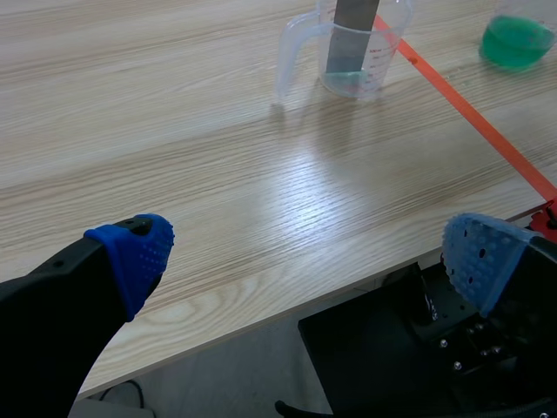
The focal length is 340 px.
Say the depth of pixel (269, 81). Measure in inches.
about 15.7in
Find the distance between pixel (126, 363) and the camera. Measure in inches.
about 9.3in
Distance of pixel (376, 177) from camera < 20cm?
no
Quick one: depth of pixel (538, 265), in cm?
about 7.9cm
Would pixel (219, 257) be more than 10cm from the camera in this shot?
yes
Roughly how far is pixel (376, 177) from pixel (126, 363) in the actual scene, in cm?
about 26.0cm
